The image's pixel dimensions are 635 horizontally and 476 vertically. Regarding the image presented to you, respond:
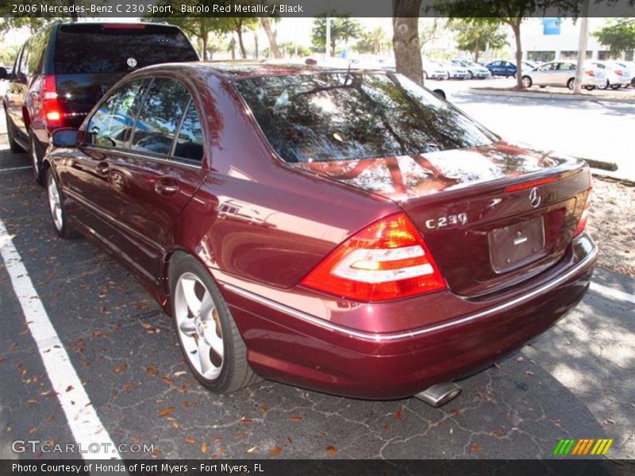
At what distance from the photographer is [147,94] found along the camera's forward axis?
3.52 m

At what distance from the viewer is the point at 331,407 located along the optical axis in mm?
2857

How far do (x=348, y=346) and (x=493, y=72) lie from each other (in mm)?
52752

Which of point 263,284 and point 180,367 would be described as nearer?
point 263,284

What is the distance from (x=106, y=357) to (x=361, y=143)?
198 centimetres

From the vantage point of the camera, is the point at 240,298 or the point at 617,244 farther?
the point at 617,244

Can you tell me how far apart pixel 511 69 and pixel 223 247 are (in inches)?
2038

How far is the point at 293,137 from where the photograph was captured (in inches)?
105

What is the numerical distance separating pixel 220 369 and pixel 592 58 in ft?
260

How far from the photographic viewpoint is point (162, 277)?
3162 mm

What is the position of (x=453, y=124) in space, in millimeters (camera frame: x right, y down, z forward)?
(816, -682, 3266)

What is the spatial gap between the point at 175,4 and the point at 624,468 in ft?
78.9

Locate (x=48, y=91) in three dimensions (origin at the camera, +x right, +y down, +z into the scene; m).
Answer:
(-3.01, -1.64, 6.09)

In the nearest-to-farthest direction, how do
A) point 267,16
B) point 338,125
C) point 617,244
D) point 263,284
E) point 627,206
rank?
point 263,284 → point 338,125 → point 617,244 → point 627,206 → point 267,16

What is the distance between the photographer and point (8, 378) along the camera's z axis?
3.06 m

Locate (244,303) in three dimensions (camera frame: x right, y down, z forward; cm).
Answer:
(-33, 30, 247)

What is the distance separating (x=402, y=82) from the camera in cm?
362

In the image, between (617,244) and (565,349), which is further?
(617,244)

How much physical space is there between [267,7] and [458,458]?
872 inches

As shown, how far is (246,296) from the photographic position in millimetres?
2451

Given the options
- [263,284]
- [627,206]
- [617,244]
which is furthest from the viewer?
[627,206]

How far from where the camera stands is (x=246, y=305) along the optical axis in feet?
8.07

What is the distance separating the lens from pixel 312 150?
2.62m
